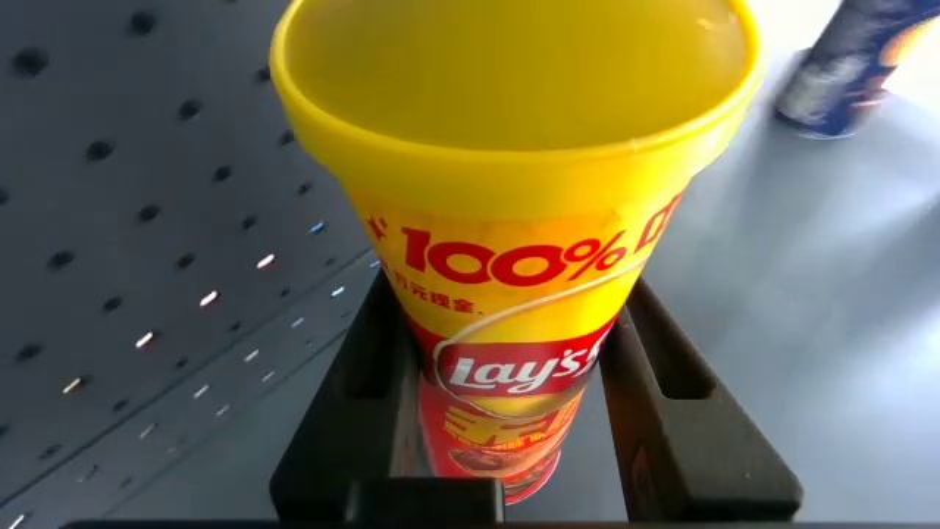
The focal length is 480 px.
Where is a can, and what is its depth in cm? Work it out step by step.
Pixel: (833, 90)
Endpoints: (821, 36), (886, 78)
Size in the image = √((886 − 821)² + (78 − 36)²) = 77 px
True size ≈ 5.4 cm
Distance = focal length × true size ÷ size in the image = 480 × 5.4 ÷ 77 = 33.7 cm
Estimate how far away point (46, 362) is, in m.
0.173
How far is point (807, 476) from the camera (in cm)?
23.3
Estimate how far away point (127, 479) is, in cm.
22.5
